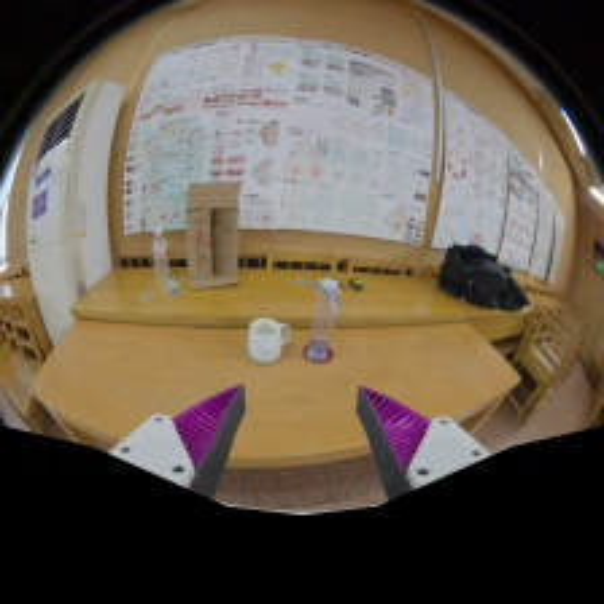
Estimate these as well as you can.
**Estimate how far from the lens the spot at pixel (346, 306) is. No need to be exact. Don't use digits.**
Eighty-eight centimetres

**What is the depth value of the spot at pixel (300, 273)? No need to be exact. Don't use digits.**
One hundred thirteen centimetres

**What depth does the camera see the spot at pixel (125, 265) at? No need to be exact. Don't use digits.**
One hundred five centimetres

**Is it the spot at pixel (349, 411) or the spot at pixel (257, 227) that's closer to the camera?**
The spot at pixel (349, 411)

